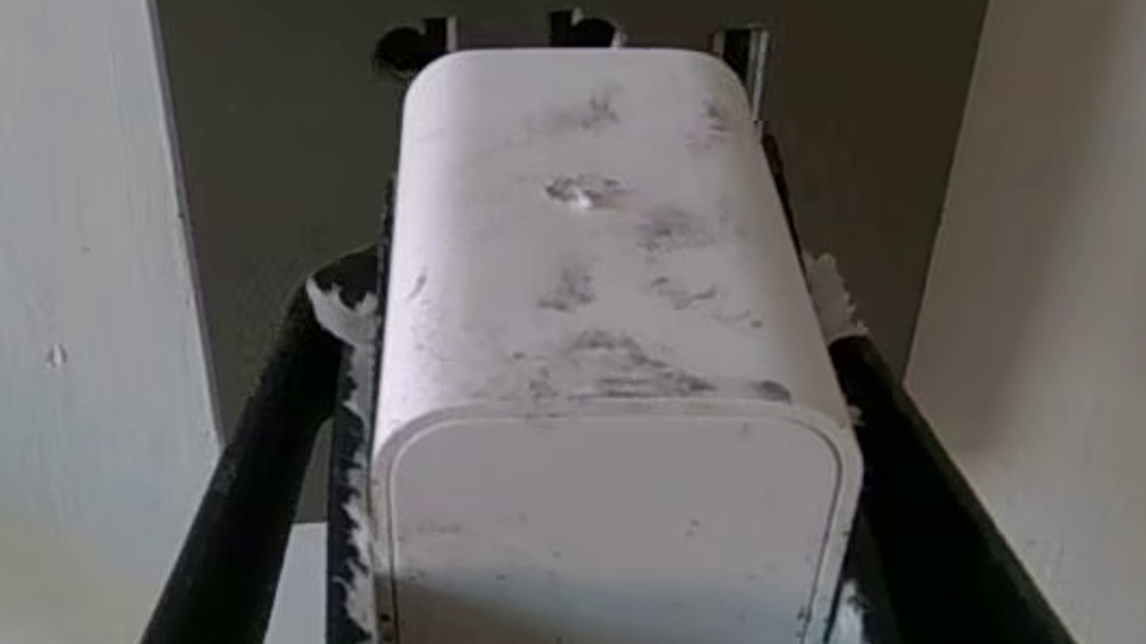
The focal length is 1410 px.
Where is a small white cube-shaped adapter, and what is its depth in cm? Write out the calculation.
Pixel: (621, 466)
Endpoints: (371, 487), (858, 487)
Apparent size = 858 − 371 = 487 px
Physical size ≈ 3.0 cm
Distance = focal length × physical size ÷ apparent size = 1410 × 3.0 ÷ 487 = 8.7 cm
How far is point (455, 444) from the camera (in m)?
0.085
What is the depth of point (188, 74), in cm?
14.5
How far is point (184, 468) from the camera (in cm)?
18.9
